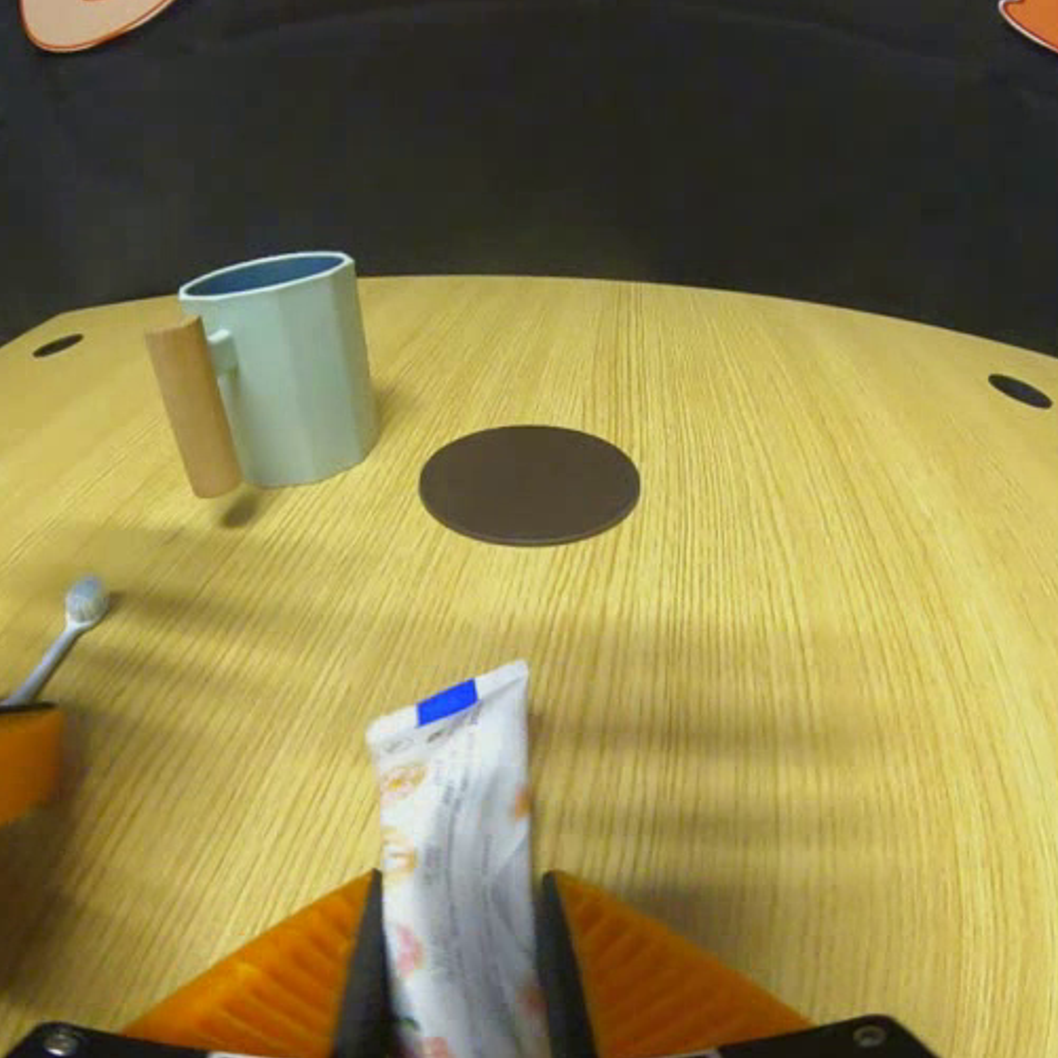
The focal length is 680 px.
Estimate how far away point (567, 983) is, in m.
0.093
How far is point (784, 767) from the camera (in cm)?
17.1
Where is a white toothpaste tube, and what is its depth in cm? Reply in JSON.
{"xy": [471, 1052], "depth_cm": 9.6}
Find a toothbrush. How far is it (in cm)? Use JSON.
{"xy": [85, 598], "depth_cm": 23.7}
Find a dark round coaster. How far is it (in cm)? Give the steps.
Position in the image: (518, 482)
Edges: (421, 485), (638, 485)
Size in the image = 638 - 421 = 217 px
True size: about 9.2 cm
Depth = focal length * true size / size in the image = 680 * 9.2 / 217 = 28.8 cm
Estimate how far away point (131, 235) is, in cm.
55.0
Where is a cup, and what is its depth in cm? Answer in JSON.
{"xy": [265, 366], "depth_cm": 24.8}
